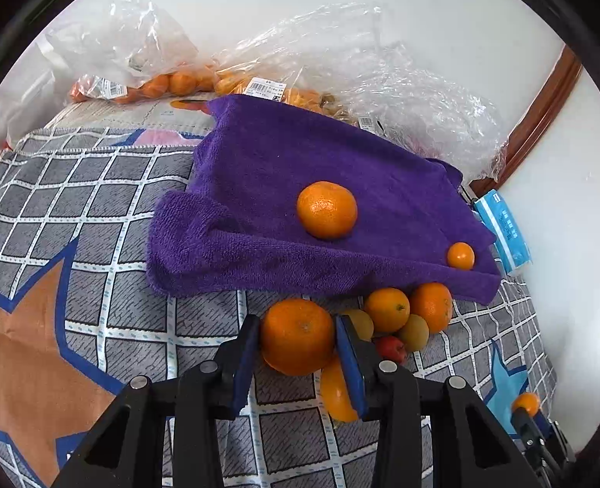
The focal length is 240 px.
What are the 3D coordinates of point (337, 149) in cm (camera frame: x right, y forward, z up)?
(4.6, 27.8, 11.8)

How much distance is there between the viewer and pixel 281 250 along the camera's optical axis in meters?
0.120

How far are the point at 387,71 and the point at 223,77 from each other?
0.249m

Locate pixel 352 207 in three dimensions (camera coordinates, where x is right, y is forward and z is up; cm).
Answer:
(3.7, 16.4, 2.6)

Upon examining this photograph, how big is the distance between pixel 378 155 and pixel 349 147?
0.154 feet

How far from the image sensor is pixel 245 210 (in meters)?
0.157

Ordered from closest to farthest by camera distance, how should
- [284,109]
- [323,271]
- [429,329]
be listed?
[323,271], [429,329], [284,109]

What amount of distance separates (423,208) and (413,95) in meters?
0.180

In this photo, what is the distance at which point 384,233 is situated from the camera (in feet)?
0.711

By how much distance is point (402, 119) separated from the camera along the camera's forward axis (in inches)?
12.06

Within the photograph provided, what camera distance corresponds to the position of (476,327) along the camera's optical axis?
0.196 metres

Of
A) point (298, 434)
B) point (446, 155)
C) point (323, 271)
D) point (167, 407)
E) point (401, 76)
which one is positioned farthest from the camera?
point (446, 155)

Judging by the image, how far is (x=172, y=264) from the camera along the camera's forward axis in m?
0.109

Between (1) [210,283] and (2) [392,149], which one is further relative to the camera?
(2) [392,149]

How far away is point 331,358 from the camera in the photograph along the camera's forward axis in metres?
0.111

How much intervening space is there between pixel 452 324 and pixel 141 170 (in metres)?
0.314

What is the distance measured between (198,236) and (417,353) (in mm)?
170

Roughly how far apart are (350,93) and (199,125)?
0.742 feet

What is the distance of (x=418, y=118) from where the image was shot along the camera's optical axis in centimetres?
30.1

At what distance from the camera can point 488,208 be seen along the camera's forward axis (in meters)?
0.349

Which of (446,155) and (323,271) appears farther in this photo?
(446,155)

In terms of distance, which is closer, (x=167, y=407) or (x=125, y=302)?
(x=167, y=407)

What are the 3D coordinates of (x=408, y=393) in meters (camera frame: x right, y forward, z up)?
(0.034, 0.059, -0.046)
